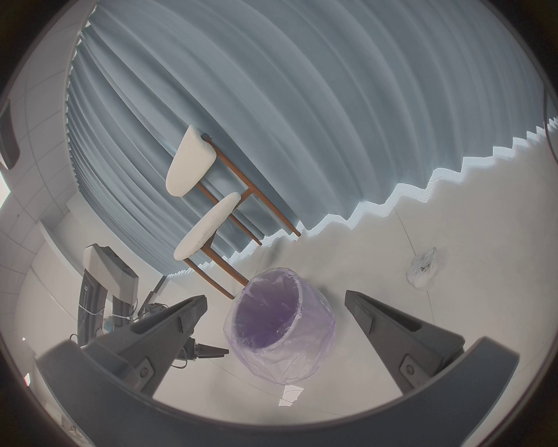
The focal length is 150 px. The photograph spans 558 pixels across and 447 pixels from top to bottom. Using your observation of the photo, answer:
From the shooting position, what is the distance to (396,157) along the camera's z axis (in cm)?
48.3

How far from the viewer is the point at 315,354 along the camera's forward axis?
25.1cm

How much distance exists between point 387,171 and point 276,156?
0.481m

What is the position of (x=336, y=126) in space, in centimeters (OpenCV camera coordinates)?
(20.4, -33.9, 45.1)

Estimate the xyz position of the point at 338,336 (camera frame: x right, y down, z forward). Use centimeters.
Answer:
(18.5, 34.5, 37.7)

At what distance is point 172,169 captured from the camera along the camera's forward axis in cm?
71.4

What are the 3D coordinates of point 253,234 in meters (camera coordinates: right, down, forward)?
(-0.175, 0.074, 1.048)

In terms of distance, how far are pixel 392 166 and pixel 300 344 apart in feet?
2.351

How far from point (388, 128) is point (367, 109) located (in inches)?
3.99

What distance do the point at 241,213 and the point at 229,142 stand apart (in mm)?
449

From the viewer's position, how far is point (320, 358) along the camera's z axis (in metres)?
0.248

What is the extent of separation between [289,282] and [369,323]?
0.310 metres

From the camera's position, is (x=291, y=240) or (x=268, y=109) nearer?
(x=268, y=109)

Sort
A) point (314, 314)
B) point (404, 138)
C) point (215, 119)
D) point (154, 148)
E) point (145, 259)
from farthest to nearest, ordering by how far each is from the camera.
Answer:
point (145, 259) > point (154, 148) > point (215, 119) > point (404, 138) > point (314, 314)

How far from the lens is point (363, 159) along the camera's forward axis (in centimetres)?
47.7

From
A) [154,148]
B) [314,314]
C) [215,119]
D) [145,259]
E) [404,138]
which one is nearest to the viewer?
[314,314]

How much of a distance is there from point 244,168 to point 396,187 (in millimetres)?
729

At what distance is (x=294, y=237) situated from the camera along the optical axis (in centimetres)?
90.0

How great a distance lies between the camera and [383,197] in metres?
0.546

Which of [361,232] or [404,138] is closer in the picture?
[404,138]

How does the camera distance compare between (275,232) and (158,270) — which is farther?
(158,270)

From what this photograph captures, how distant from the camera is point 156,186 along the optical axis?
0.872m

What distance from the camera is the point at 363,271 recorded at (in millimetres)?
476
